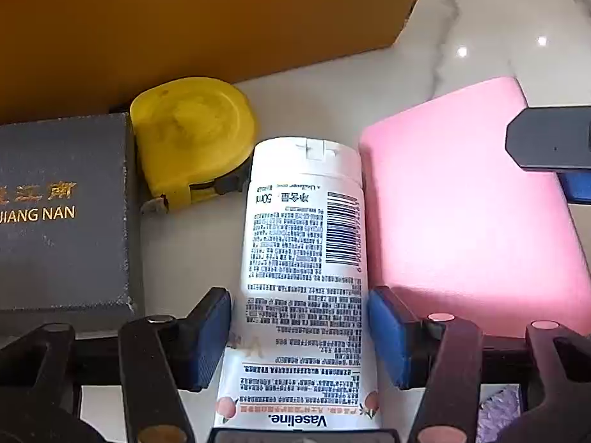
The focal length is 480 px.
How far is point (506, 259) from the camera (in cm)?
13.5
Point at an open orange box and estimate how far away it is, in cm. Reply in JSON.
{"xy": [110, 1], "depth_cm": 14.3}
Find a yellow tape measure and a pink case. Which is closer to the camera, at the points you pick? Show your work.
Yellow tape measure: pixel (194, 135), depth ≈ 17.2 cm
Pink case: pixel (469, 206), depth ≈ 14.8 cm
Comparison: 14.8 < 17.2
Closer: pink case
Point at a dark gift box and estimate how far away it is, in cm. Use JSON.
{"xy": [37, 218], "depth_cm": 13.0}
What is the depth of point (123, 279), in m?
0.126
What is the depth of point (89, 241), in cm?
13.0
